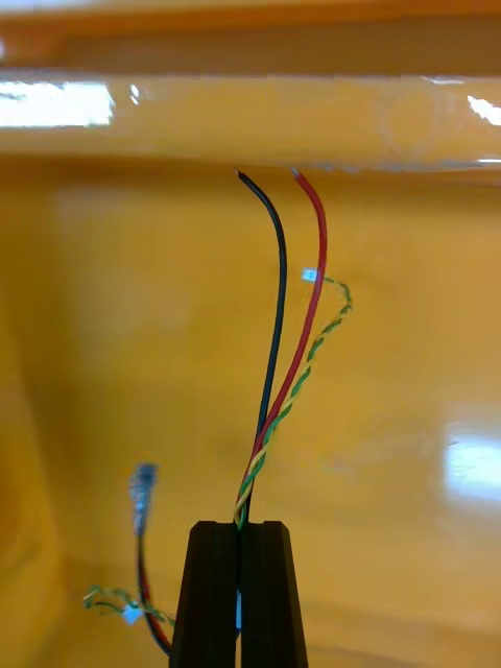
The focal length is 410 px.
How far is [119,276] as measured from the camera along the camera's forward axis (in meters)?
0.172

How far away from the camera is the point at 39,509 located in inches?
9.16

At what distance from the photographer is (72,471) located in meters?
0.222

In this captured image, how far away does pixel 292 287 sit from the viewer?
0.161 meters

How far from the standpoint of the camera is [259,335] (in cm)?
17.1

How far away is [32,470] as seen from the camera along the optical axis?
8.77 inches

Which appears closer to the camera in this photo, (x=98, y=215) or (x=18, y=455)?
(x=98, y=215)

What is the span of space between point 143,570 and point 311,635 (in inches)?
4.20

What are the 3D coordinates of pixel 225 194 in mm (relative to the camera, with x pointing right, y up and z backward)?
(-6, 51, -151)

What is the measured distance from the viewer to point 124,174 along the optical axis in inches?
6.08

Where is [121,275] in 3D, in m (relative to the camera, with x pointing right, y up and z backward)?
(-0.050, 0.024, -0.172)

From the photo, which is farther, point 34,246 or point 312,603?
point 312,603

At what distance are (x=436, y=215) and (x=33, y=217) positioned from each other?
0.508ft

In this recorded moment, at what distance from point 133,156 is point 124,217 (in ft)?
0.077

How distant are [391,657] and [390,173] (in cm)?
26.4

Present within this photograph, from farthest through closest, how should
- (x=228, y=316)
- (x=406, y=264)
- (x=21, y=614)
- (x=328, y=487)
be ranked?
(x=21, y=614) → (x=328, y=487) → (x=228, y=316) → (x=406, y=264)

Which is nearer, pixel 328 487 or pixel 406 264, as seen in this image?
pixel 406 264

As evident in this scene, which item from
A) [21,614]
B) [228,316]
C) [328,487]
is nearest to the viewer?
[228,316]

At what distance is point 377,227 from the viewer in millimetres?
146

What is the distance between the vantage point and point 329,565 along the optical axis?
21.7 cm

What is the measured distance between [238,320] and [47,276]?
0.280 ft

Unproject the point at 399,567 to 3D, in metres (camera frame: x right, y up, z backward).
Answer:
(0.081, -0.120, -0.209)

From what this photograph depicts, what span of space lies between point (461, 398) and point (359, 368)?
0.043 m
